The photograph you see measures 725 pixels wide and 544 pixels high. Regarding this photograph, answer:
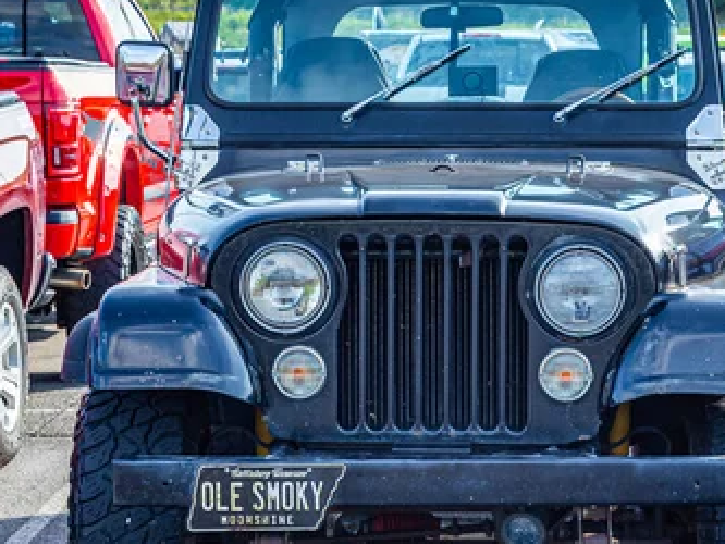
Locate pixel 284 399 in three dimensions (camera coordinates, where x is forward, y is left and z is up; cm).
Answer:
(479, 18, -29)

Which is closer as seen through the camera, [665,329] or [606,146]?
[665,329]

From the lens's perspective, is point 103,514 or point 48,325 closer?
point 103,514

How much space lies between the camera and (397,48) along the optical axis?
643 centimetres

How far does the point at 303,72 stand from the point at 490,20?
0.60 meters

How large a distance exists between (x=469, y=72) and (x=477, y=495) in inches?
79.9

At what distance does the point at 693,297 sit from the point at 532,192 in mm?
486

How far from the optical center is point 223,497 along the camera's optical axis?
4.57 m

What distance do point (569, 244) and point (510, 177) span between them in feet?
2.01

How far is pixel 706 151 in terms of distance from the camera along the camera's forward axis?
6119 mm

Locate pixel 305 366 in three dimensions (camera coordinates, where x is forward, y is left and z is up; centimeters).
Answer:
(478, 13, -22)

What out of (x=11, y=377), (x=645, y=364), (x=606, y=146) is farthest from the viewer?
(x=11, y=377)

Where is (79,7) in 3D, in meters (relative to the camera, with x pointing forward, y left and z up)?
(11.49, 1.55, 1.44)

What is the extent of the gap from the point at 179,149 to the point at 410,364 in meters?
1.76

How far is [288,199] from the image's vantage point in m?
4.94

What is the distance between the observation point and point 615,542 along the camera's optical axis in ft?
15.8

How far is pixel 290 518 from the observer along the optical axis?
454 centimetres

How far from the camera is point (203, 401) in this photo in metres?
5.06

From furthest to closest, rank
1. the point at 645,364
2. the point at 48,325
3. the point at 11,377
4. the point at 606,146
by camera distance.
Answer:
the point at 48,325 → the point at 11,377 → the point at 606,146 → the point at 645,364

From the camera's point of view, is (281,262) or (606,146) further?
(606,146)

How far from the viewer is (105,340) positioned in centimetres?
476

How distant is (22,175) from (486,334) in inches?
150

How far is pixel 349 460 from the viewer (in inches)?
181
